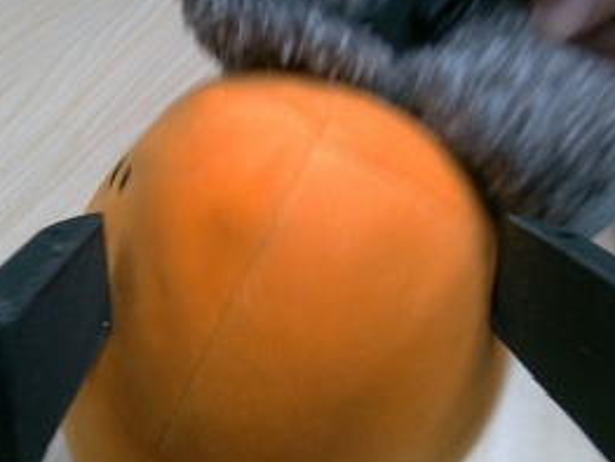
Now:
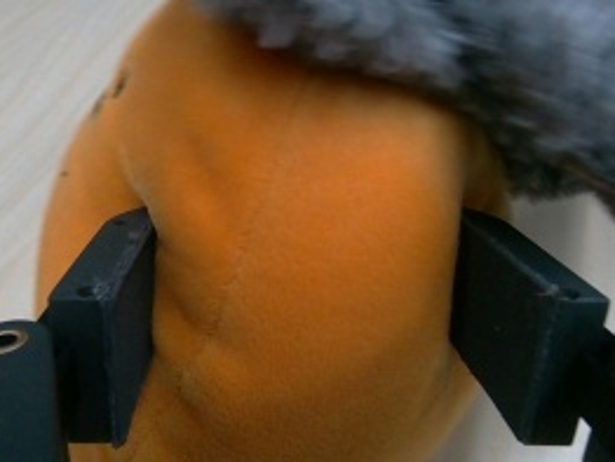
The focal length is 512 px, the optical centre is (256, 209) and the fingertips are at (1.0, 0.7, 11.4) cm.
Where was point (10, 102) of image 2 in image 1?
[19, 111]
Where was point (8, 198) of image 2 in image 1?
[19, 205]
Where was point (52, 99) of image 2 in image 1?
[61, 112]
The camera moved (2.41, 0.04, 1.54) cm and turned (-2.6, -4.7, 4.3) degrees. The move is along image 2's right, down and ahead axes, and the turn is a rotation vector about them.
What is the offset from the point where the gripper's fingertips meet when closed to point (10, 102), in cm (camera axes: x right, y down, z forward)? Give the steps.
In image 1: (19, 111)
Lens distortion: small
Corrected for the turn = (19, 111) rotated by (2.6, 4.7, -4.3) degrees = (59, 107)
Shift in x = 59 − 10 = 49 px
Pixels from centre = 59 − 256 = -197 px
Depth = (focal length × move right − pixels from centre × move ahead) ÷ shift = (512 × 2.41 − (-197) × 1.54) ÷ 49 = (1233.92 − (-303.38)) ÷ 49 = 1537.3 ÷ 49 = 31.4 cm
Right of the camera = (x − centre x) × depth ÷ focal length = (10 − 256) × 31.4 ÷ 512 = -15.1 cm
Down from the camera = (y − centre y) × depth ÷ focal length = (102 − 209) × 31.4 ÷ 512 = -6.6 cm
Offset = (right, down, depth) − fingertips = (-15.1, -6.6, 31.4) − (1.0, 0.7, 11.4) = (-16.1, -7.3, 20.0) cm
If I closed now, would that point be between the fingertips? no
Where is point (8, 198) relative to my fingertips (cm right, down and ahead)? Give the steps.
In image 1: (19, 205)
Lens distortion: small
Corrected for the turn = (19, 205) rotated by (2.6, 4.7, -4.3) degrees = (68, 198)
Shift in x = 68 − 8 = 60 px
Pixels from centre = 68 − 256 = -188 px
Depth = (focal length × move right − pixels from centre × move ahead) ÷ shift = (512 × 2.41 − (-188) × 1.54) ÷ 60 = (1233.92 − (-289.52)) ÷ 60 = 1523.44 ÷ 60 = 25.4 cm
Right of the camera = (x − centre x) × depth ÷ focal length = (8 − 256) × 25.4 ÷ 512 = -12.3 cm
Down from the camera = (y − centre y) × depth ÷ focal length = (198 − 209) × 25.4 ÷ 512 = -0.5 cm
Offset = (right, down, depth) − fingertips = (-12.3, -0.5, 25.4) − (1.0, 0.7, 11.4) = (-13.3, -1.2, 14.0) cm
If I closed now, would that point be between the fingertips? no
